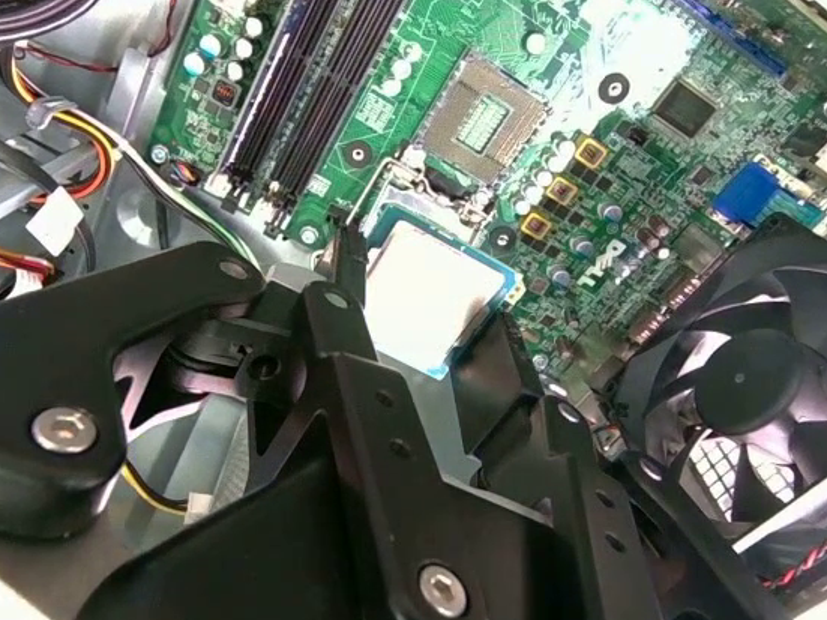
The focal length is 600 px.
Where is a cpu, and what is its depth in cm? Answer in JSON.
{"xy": [425, 282], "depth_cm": 14.8}
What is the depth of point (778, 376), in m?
0.178
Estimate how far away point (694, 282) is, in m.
0.272
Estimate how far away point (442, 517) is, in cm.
7.2
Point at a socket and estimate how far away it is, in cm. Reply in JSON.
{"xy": [496, 117], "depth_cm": 24.1}
